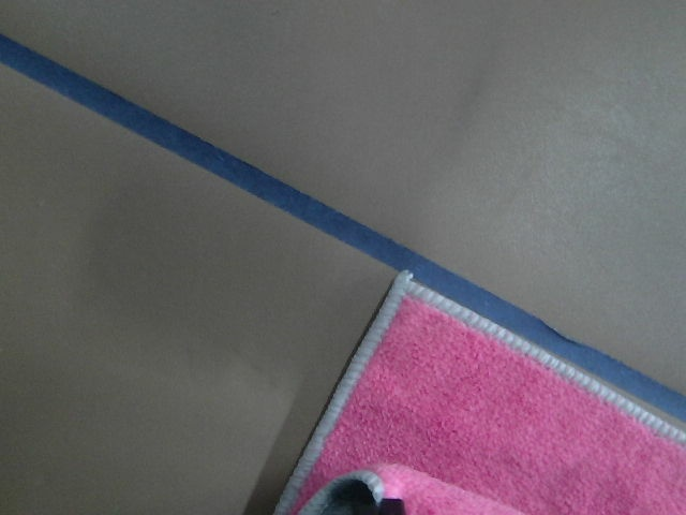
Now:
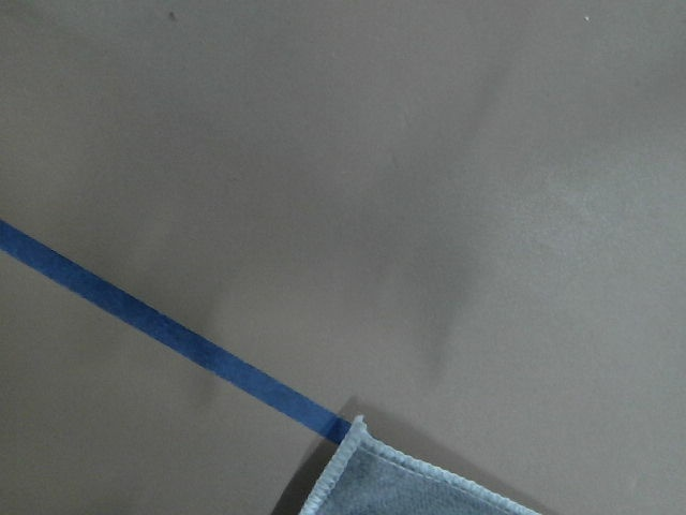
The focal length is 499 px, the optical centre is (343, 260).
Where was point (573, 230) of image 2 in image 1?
[614, 59]
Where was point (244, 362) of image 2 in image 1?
[300, 195]
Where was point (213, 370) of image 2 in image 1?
[270, 205]
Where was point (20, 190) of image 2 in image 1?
[67, 35]
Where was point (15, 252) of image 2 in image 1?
[67, 96]
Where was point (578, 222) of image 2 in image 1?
[618, 52]
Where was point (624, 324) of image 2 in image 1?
[667, 150]
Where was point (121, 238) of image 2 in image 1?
[170, 79]
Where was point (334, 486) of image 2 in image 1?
[396, 312]
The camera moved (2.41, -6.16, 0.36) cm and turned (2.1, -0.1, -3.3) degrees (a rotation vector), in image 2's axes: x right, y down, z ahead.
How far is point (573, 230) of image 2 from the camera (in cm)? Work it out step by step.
Same point in image 1: (614, 59)
Lens distortion: small
Without the rotation = (614, 59) rotated by (-2.1, 0.1, 3.3) degrees = (622, 95)
Shift in y = 95 - 230 = -135 px
Pixels from centre = 95 - 260 = -165 px
Depth = (focal length * move down - pixels from centre * move ahead) / shift = (499 * (-6.16) - (-165) * 0.36) / (-135) = (-3073.84 - (-59.4)) / (-135) = -3014.44 / (-135) = 22.3 cm
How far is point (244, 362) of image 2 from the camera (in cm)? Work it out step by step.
Same point in image 1: (300, 195)
Lens distortion: small
Without the rotation = (300, 195) rotated by (-2.1, 0.1, 3.3) degrees = (304, 211)
Shift in y = 211 - 362 = -151 px
Pixels from centre = 211 - 260 = -49 px
Depth = (focal length * move down - pixels from centre * move ahead) / shift = (499 * (-6.16) - (-49) * 0.36) / (-151) = (-3073.84 - (-17.64)) / (-151) = -3056.2 / (-151) = 20.2 cm
